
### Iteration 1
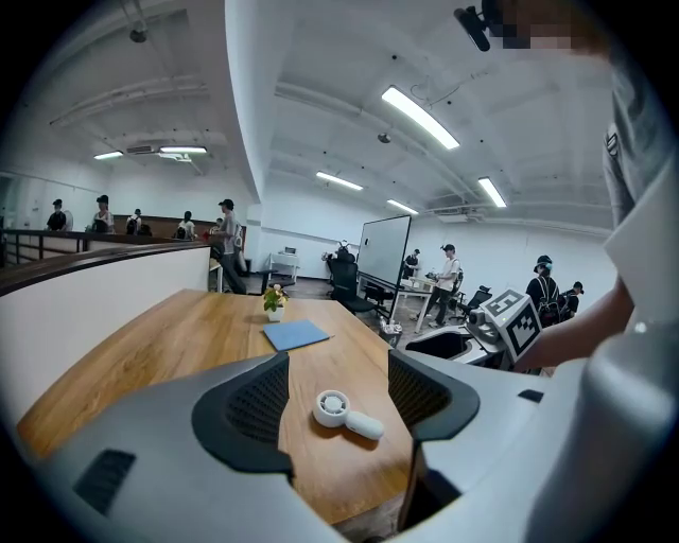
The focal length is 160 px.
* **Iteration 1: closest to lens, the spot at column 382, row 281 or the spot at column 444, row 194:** the spot at column 382, row 281

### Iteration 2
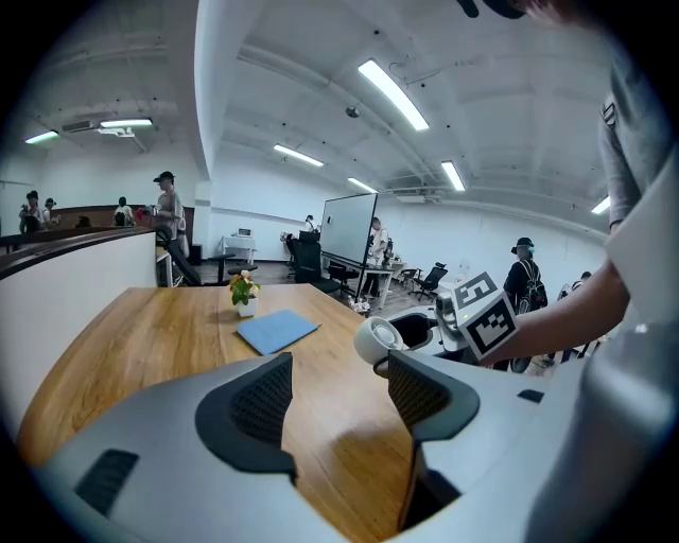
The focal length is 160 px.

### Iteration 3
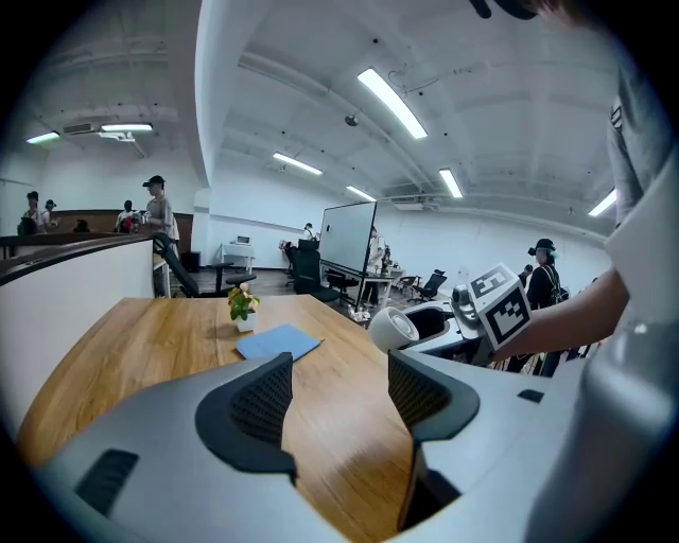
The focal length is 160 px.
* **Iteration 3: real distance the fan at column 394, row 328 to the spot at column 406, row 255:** 529 cm
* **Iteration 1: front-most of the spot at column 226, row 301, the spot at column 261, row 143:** the spot at column 226, row 301
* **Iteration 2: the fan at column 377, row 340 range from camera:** 20 cm
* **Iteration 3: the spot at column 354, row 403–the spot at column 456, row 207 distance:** 527 cm
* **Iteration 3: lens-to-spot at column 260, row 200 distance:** 407 cm
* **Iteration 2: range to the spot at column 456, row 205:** 388 cm
